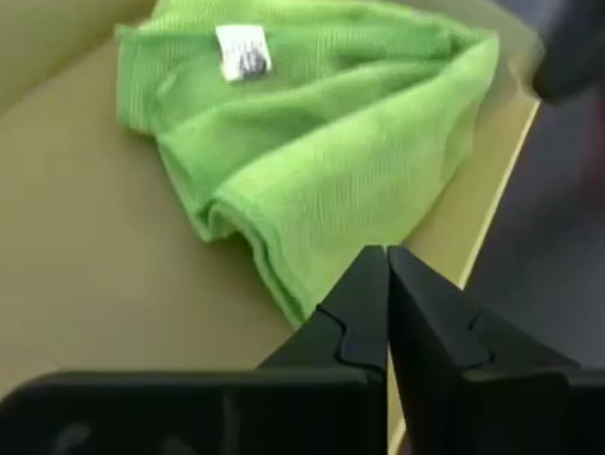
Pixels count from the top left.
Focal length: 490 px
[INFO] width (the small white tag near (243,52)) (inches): 0.8
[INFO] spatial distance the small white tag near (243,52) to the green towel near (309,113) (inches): 1.7
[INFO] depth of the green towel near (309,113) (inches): 8.3
